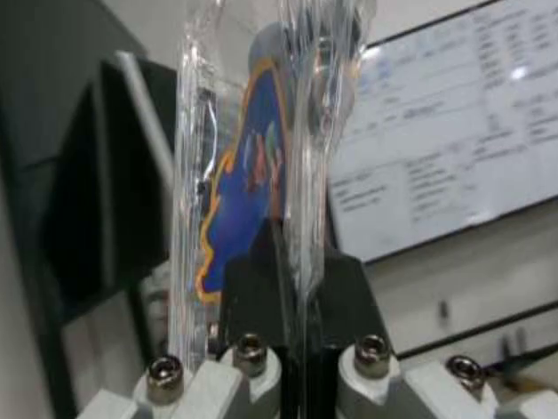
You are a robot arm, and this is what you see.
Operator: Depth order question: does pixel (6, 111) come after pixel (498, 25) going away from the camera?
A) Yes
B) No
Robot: B
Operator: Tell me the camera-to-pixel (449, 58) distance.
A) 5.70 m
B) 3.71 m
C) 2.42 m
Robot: C
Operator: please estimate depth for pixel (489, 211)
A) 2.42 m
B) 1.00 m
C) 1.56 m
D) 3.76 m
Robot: A
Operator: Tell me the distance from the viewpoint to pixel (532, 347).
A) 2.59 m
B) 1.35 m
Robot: A
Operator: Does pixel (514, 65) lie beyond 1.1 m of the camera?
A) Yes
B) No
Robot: A
